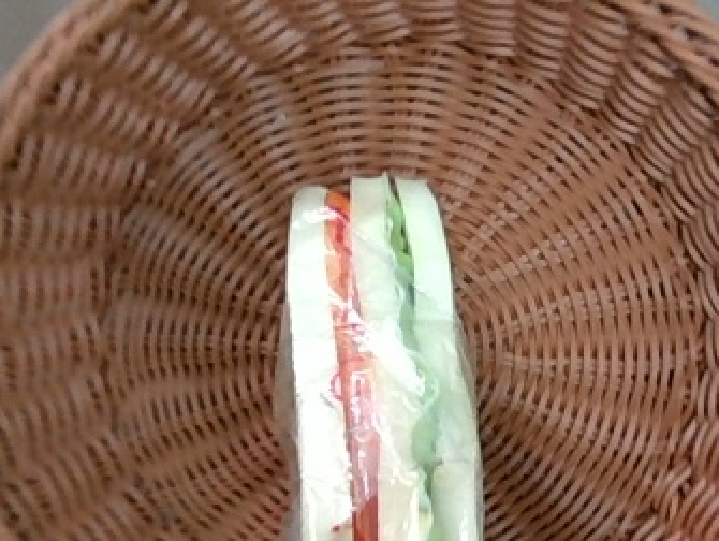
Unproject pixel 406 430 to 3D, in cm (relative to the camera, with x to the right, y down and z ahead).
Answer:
(1.2, 4.0, 20.7)

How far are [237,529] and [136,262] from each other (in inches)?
4.07

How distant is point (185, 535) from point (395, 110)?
0.173m

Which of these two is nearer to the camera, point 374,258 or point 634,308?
point 374,258

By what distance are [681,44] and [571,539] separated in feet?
0.569

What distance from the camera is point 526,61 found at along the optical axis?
0.273m

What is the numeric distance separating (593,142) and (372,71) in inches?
3.12

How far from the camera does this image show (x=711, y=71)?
0.232 m

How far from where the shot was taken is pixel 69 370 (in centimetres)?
31.0

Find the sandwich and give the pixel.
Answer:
(380, 421)

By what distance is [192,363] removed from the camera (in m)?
0.315

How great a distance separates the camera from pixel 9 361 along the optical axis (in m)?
0.298

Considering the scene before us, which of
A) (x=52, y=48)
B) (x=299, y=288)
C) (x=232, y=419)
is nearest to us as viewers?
(x=299, y=288)

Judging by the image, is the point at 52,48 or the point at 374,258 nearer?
the point at 374,258

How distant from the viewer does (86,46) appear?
0.269 meters

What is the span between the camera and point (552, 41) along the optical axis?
262 millimetres

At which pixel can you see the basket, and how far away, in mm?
(653, 187), 276 mm

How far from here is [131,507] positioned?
0.315 m

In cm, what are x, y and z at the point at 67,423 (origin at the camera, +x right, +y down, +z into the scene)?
(-10.1, 5.4, 30.9)
